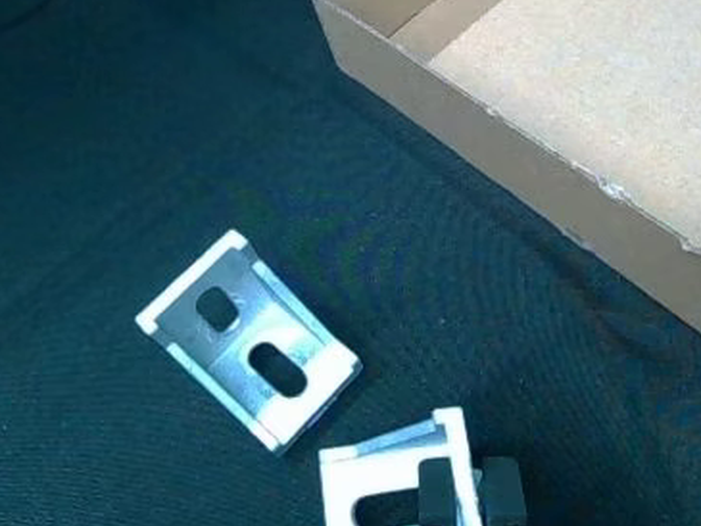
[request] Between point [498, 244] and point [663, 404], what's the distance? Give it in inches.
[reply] I'd say 2.6 in.
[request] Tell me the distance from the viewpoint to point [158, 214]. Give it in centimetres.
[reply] Estimated at 26.9 cm.
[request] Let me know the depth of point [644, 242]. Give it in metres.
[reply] It's about 0.194 m away.
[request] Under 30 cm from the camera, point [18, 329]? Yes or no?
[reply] yes
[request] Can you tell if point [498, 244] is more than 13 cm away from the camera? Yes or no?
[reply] yes
